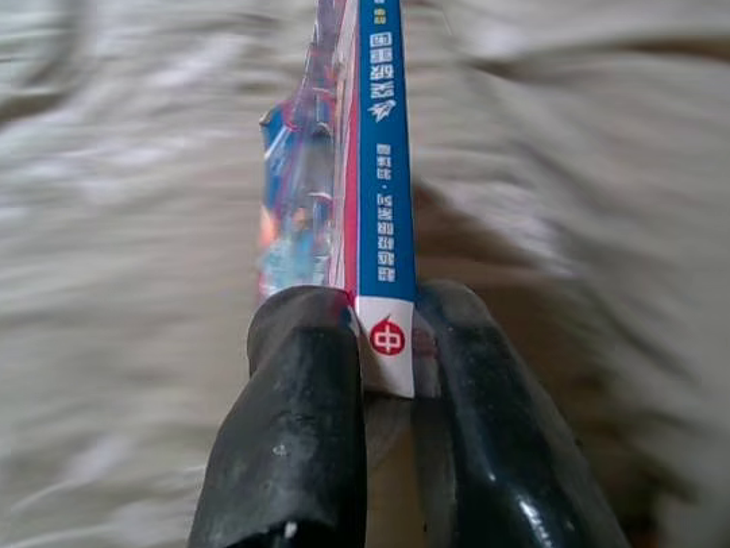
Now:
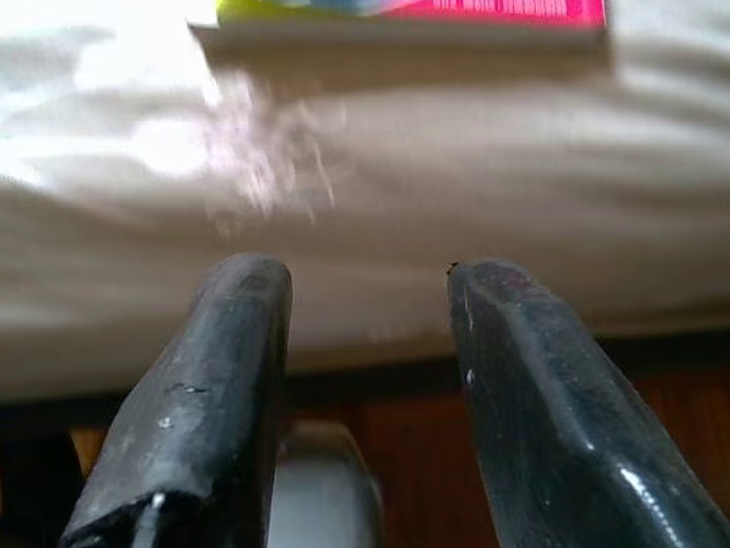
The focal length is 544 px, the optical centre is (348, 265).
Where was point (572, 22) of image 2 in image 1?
hidden
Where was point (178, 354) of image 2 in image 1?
on the gripper
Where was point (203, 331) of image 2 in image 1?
on the gripper
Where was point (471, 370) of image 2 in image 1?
on the gripper
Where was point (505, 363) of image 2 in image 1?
on the gripper
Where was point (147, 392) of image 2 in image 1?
on the gripper
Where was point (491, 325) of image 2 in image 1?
on the gripper
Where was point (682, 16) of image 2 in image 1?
hidden
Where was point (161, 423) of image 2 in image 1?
on the gripper
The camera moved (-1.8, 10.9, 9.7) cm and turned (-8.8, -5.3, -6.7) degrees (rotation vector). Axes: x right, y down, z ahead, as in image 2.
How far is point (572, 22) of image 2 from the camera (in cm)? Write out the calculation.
Same point in image 1: hidden, so can't triangulate
Depth by eye ≈ 19.2 cm
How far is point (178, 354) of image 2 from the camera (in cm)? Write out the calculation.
Same point in image 1: it moves with the camera, so can't triangulate
Depth by eye ≈ 6.5 cm
